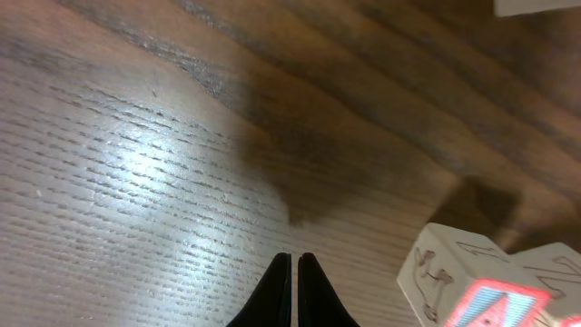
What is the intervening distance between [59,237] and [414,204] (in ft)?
0.422

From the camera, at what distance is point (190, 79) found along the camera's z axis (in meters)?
0.087

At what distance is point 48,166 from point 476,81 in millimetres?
140

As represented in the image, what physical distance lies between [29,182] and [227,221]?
0.211 feet

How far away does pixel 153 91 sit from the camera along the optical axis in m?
0.087

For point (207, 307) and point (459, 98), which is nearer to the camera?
point (459, 98)

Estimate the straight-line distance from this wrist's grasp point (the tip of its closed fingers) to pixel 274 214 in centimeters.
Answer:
2.0

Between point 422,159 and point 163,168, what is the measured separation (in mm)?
89

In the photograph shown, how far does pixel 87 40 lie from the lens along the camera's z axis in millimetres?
81

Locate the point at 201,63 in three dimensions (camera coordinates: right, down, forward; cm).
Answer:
(-2.7, -2.9, 8.6)

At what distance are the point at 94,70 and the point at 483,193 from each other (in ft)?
0.453

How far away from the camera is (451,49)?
91mm

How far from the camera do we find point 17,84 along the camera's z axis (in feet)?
0.274

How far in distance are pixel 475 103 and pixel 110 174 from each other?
4.85 inches

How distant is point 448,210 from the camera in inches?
4.45

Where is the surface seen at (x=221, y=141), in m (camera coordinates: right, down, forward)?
(-0.023, -0.007, 0.095)

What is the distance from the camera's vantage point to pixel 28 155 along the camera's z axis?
0.091 meters

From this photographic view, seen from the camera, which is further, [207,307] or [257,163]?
[207,307]

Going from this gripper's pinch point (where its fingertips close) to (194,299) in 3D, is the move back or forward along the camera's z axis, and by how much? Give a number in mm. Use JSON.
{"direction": "forward", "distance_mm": 23}

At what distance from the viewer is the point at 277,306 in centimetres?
6.3

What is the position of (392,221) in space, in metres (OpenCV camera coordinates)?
(0.038, 0.022, 0.113)

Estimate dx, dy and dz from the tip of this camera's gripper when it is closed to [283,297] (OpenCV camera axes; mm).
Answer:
(-1, -1, -24)

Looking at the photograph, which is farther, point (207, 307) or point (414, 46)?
point (207, 307)

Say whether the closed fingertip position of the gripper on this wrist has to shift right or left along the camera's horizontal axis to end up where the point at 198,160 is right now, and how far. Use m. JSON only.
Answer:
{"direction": "left", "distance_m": 0.030}

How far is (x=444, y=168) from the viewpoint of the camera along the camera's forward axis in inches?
4.18
